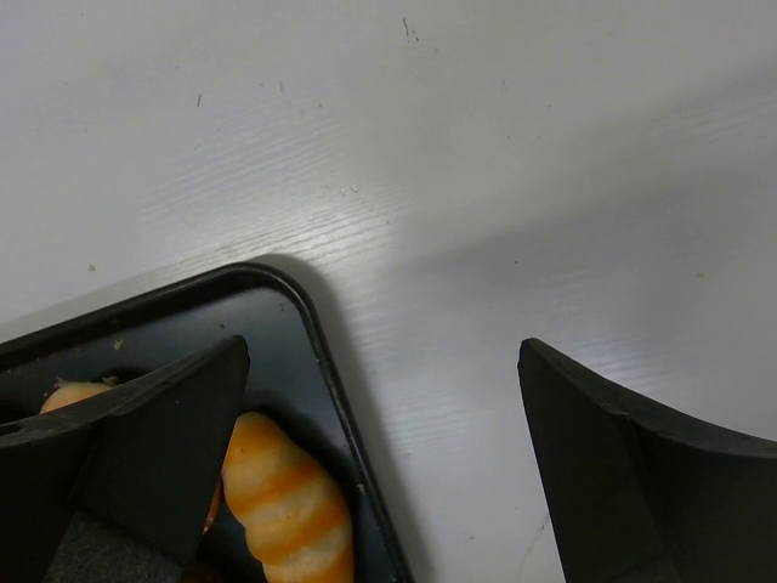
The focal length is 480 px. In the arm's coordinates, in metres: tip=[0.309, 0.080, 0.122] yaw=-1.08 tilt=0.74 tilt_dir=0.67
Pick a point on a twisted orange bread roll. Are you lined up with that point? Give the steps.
Twisted orange bread roll: pixel (289, 507)
Spot straight below the gripper: (422, 294)
Offset right in the picture ≈ -0.066 m
Offset up in the picture ≈ -0.110 m
Picture right, in the arm's axes = (cos(yaw), sin(yaw)) = (cos(-1.08), sin(-1.08)) = (0.471, -0.882)
Picture up, in the arm's axes = (-sin(yaw), cos(yaw)) = (0.882, 0.471)
Move = offset right × picture right + offset up × picture up = -0.066 × (0.471, -0.882) + (-0.110) × (0.882, 0.471) = (-0.128, 0.006) m
New position = tip + move = (0.309, 0.080) + (-0.128, 0.006) = (0.181, 0.086) m
Distance to move = √((-0.128)² + 0.006²) = 0.128 m
Lined up (within 0.02 m)? 0.128 ≥ 0.02, so no
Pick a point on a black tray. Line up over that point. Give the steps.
Black tray: pixel (249, 300)
Spot straight below the gripper: (422, 294)
Offset right in the picture ≈ -0.097 m
Offset up in the picture ≈ -0.005 m
Picture right, in the arm's axes = (cos(yaw), sin(yaw)) = (cos(-1.08), sin(-1.08)) = (0.471, -0.882)
Picture up, in the arm's axes = (-sin(yaw), cos(yaw)) = (0.882, 0.471)
Move = offset right × picture right + offset up × picture up = -0.097 × (0.471, -0.882) + (-0.005) × (0.882, 0.471) = (-0.050, 0.083) m
New position = tip + move = (0.309, 0.080) + (-0.050, 0.083) = (0.259, 0.163) m
Distance to move = √((-0.050)² + 0.083²) = 0.097 m
Lined up before the move (within 0.02 m)? 0.097 ≥ 0.02, so no
